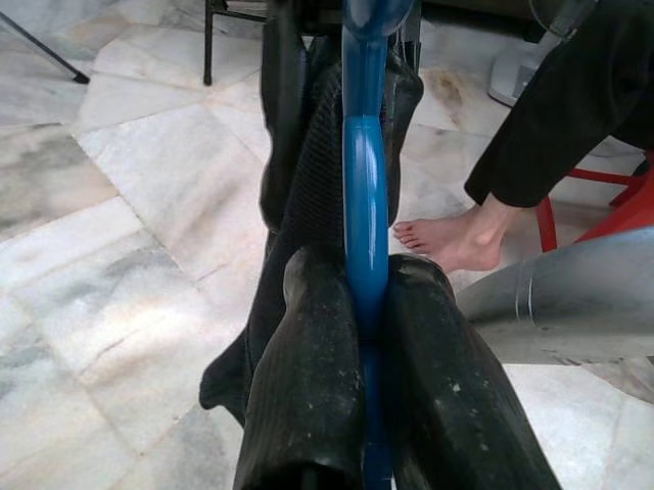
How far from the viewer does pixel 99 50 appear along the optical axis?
1.182 m

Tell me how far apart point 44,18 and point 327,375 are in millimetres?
1598

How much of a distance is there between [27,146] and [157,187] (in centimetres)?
34.3

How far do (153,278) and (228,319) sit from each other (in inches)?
7.27

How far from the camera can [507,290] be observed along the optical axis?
1.264 ft

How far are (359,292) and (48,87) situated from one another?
1.340 meters

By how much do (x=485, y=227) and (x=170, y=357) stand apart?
0.663 meters

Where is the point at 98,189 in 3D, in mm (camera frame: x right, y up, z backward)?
(-547, 129, -964)

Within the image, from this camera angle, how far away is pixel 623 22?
52.6 cm

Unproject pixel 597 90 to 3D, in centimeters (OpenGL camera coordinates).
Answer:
(36.9, 21.5, -57.5)

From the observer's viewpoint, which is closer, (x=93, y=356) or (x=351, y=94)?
(x=351, y=94)

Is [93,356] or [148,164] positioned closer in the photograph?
[93,356]

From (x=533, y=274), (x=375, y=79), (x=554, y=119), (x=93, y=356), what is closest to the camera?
(x=375, y=79)

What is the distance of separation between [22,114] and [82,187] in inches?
11.47

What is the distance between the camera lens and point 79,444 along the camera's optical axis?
719 mm

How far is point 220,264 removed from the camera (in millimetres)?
910

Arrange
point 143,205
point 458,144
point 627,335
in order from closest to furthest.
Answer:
point 627,335 → point 143,205 → point 458,144

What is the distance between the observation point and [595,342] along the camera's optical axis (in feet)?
1.074

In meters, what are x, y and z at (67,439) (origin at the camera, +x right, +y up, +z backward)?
(-0.463, -0.341, -0.720)

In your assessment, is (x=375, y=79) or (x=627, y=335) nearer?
(x=375, y=79)

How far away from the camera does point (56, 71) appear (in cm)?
112.3

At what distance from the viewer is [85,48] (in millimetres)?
1178

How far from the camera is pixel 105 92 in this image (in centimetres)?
110.7
